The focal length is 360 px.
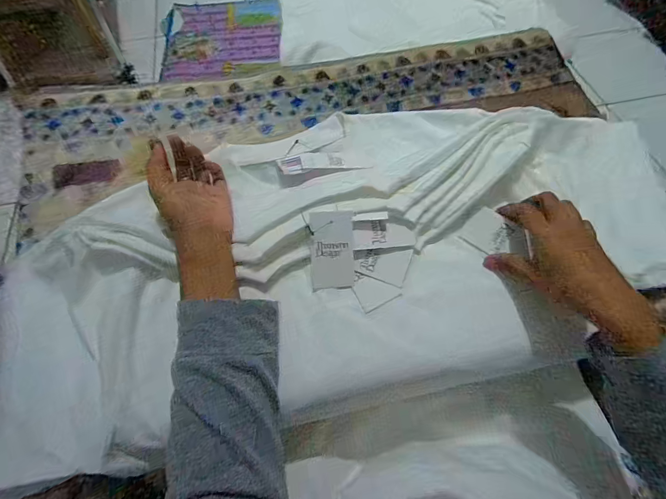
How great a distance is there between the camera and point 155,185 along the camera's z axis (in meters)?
0.36

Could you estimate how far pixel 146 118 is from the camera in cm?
46.7

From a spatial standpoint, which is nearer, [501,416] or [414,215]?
[414,215]

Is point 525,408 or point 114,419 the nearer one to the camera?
point 114,419

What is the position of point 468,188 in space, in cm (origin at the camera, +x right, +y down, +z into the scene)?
(15.0, -6.8, 40.2)

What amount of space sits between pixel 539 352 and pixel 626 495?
18.0cm

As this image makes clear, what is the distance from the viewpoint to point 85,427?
12.51 inches

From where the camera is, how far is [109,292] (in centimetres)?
36.2

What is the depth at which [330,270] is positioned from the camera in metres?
0.38

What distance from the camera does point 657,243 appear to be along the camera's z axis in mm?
399

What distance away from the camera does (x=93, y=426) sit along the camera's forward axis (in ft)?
1.05

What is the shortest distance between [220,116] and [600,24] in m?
2.13

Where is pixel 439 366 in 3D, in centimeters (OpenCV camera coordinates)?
(11.3, 12.5, 38.8)

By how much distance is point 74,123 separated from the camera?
1.493ft

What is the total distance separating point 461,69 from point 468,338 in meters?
0.36

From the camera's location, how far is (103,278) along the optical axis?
363mm

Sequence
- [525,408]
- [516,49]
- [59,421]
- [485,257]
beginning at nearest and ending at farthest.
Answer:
[59,421] < [485,257] < [525,408] < [516,49]

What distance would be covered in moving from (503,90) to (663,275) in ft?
0.96

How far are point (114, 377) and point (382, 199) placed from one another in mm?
313

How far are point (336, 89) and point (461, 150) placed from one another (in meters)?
0.19

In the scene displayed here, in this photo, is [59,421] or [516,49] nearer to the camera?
[59,421]

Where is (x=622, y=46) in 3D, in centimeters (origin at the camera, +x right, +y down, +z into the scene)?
(137.8, -97.0, 173.4)

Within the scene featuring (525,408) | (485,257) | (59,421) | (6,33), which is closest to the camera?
(59,421)
